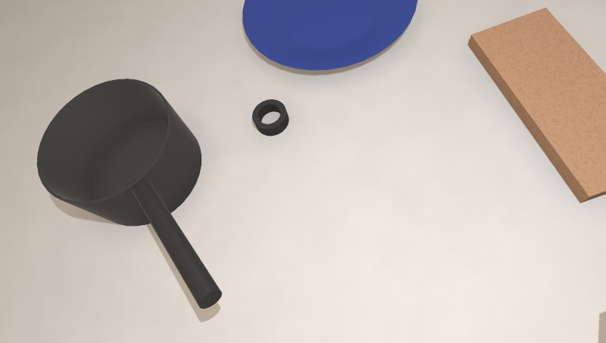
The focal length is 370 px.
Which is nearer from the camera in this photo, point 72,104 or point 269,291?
point 269,291

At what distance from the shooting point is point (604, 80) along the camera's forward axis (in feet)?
1.466

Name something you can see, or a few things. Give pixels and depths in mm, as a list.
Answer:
- pot (117, 154): 544 mm
- box (552, 94): 450 mm

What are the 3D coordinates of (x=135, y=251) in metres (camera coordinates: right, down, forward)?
(-0.215, 0.103, 0.480)

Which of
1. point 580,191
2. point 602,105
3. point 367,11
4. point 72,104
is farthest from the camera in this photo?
point 367,11

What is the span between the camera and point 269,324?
41.6 cm

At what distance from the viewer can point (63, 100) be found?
614 millimetres

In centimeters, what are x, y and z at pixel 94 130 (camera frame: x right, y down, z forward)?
(-29.2, -5.8, 52.4)

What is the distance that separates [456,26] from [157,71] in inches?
18.32

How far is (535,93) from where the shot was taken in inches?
17.89

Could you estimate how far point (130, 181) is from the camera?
0.521 meters

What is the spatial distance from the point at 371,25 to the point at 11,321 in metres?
0.631

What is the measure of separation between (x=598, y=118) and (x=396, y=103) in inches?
8.96

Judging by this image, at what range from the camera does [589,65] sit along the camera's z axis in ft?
1.504

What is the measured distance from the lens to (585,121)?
1.410 feet

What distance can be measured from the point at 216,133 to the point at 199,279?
259 mm

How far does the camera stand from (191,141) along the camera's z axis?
49.4 centimetres

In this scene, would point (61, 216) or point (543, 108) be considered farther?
point (61, 216)
